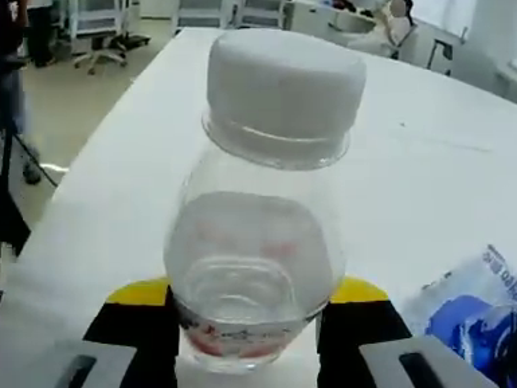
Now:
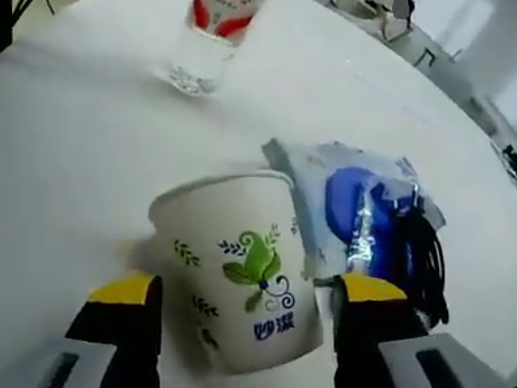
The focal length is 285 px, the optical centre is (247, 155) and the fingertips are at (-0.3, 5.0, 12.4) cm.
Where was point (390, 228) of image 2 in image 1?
[492, 366]
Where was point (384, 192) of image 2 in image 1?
[483, 325]
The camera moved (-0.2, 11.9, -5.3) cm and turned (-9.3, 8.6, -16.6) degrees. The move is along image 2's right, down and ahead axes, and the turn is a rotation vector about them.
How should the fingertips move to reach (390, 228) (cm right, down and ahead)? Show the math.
Same point in image 1: (492, 366)
Lens distortion: too large to triangulate
Depth by eye ≈ 20.6 cm
Right of the camera ≈ 11.6 cm
Down from the camera ≈ 5.9 cm
Offset = (right, down, depth) - fingertips = (11.6, 5.9, 20.6) - (-0.3, 5.0, 12.4) = (11.9, 0.9, 8.2) cm
Between the fingers? no
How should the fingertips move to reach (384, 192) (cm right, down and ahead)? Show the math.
Same point in image 1: (483, 325)
Lens distortion: too large to triangulate
Depth by eye ≈ 23.1 cm
Right of the camera ≈ 12.2 cm
Down from the camera ≈ 3.3 cm
Offset = (right, down, depth) - fingertips = (12.2, 3.3, 23.1) - (-0.3, 5.0, 12.4) = (12.5, -1.7, 10.7) cm
Between the fingers? no
